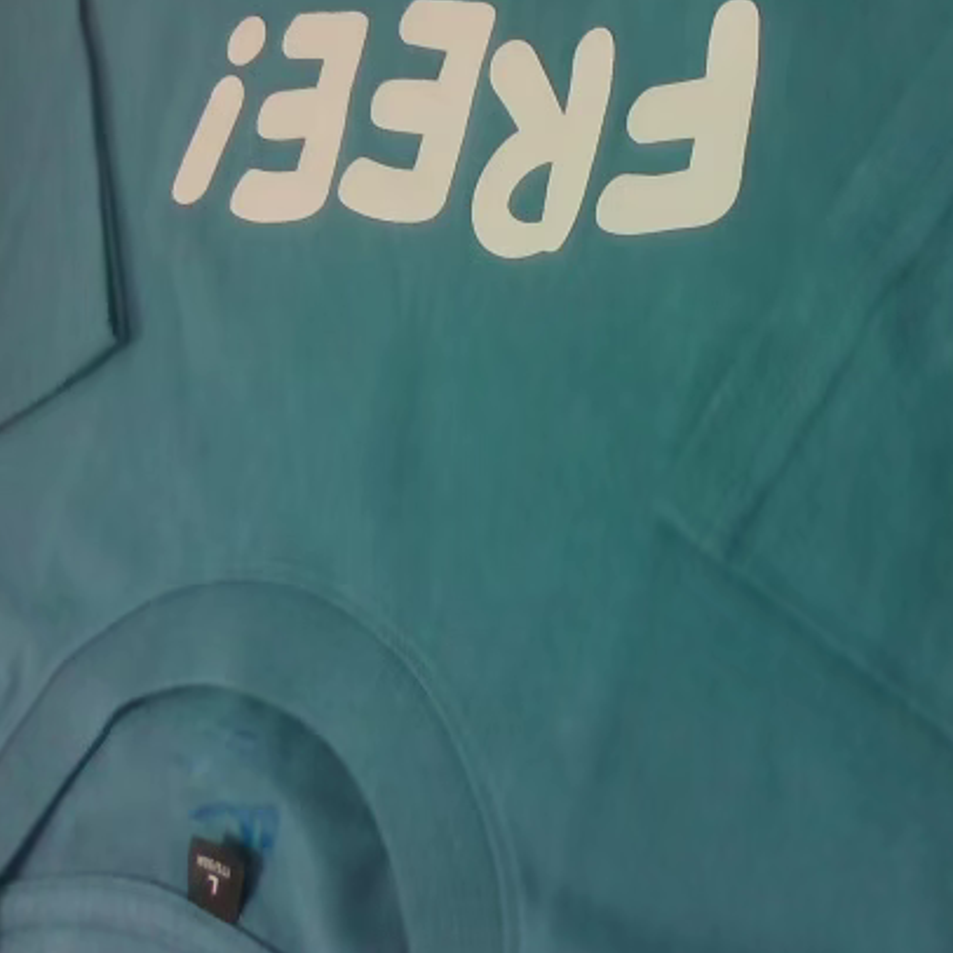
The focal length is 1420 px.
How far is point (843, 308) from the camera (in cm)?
25.9
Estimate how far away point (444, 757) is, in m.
0.283
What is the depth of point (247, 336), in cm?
34.8
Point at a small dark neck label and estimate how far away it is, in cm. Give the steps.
Pixel: (214, 872)
Endpoints: (211, 912), (218, 845)
Apparent size = sqrt((218 - 211)**2 + (912 - 845)**2) = 67 px
Actual size ~ 1.4 cm
Distance from the camera = focal length * actual size / apparent size = 1420 * 1.4 / 67 = 29.7 cm
